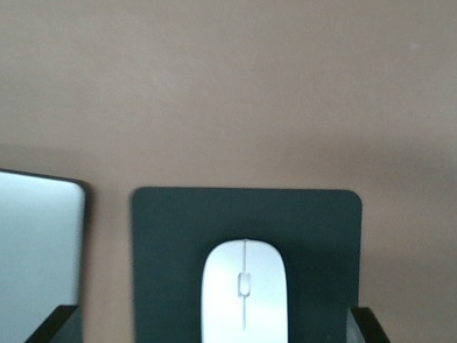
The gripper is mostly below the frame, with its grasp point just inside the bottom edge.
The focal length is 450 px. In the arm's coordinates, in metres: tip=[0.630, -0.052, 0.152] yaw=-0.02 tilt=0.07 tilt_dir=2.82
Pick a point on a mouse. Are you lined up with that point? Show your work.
Mouse: pixel (245, 289)
Spot straight below the gripper: (244, 232)
Offset right in the picture ~ 0.002 m
Offset up in the picture ~ -0.035 m
Picture right, in the arm's axes = (cos(yaw), sin(yaw)) = (cos(-0.02), sin(-0.02)) = (1.000, -0.020)
Picture up, in the arm's axes = (-sin(yaw), cos(yaw)) = (0.020, 1.000)
Move = offset right * picture right + offset up * picture up = 0.002 * (1.000, -0.020) + (-0.035) * (0.020, 1.000) = (0.001, -0.035) m
Target = tip + move = (0.630, -0.052) + (0.001, -0.035) = (0.631, -0.087) m
Distance to move = sqrt(0.001**2 + (-0.035)**2) = 0.035 m
Lined up (within 0.02 m)? 0.035 >= 0.02, so no
